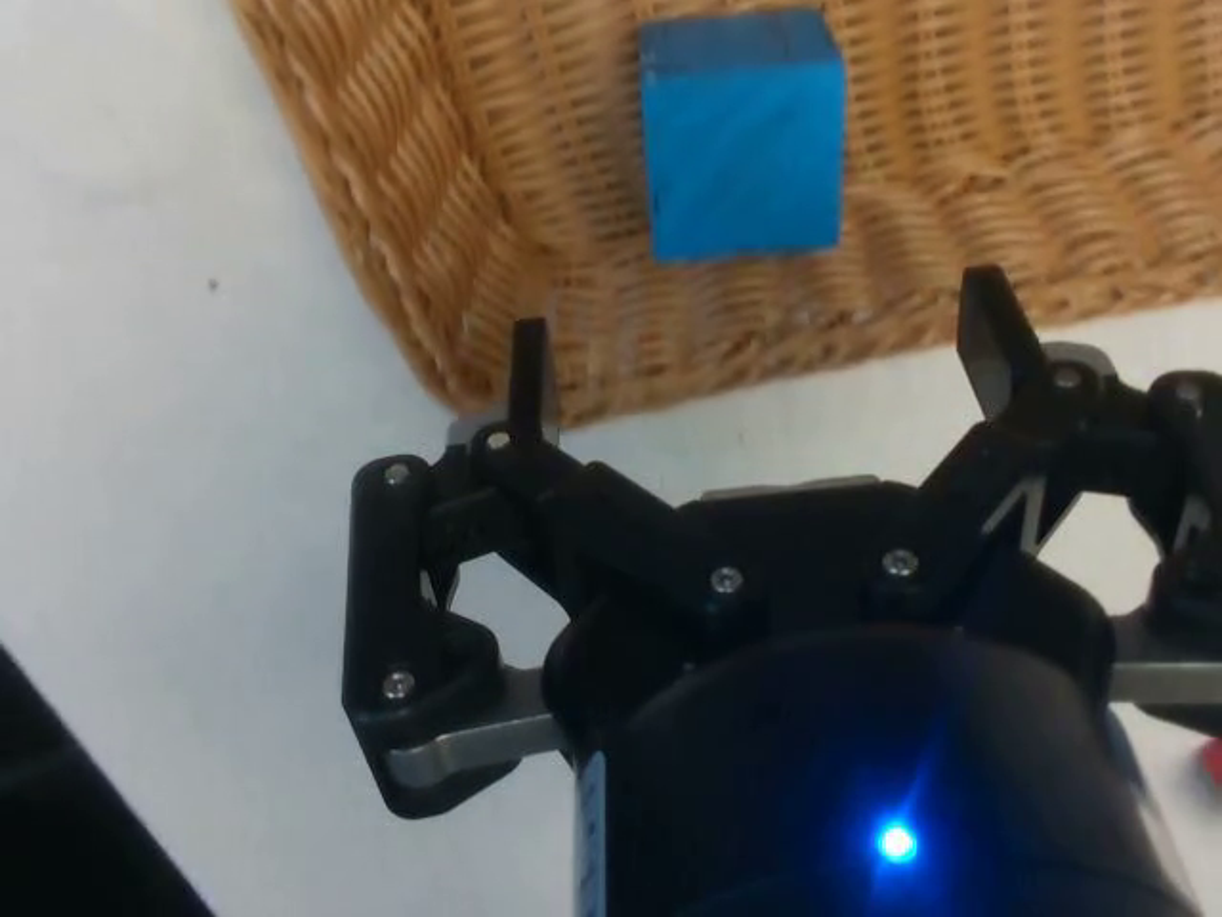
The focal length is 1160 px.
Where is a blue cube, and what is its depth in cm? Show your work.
Location: (739, 90)
Endpoints: (644, 143), (844, 126)
Size in pixels = sqrt((844 - 644)**2 + (143 - 126)**2) = 201 px
Actual size ~ 4.9 cm
Depth = focal length * actual size / size in pixels = 1160 * 4.9 / 201 = 28.3 cm
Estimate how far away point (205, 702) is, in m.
0.51
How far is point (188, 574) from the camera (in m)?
0.47
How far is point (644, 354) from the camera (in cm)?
34.9
